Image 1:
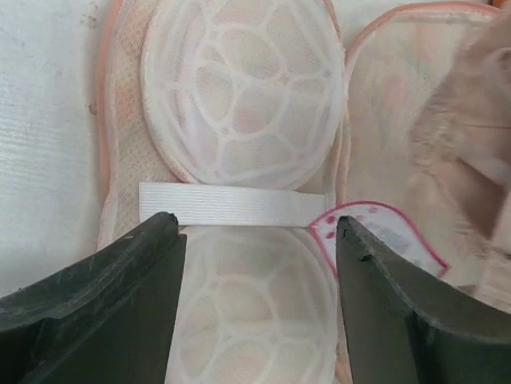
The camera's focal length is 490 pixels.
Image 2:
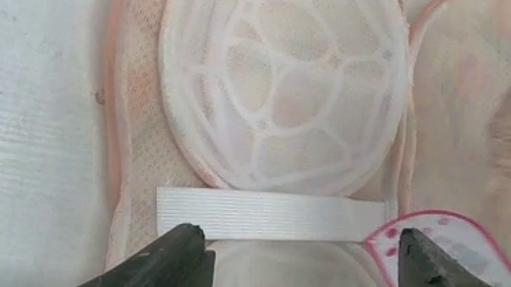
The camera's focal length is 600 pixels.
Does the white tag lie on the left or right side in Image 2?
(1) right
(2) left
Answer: 1
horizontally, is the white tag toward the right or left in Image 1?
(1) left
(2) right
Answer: 2
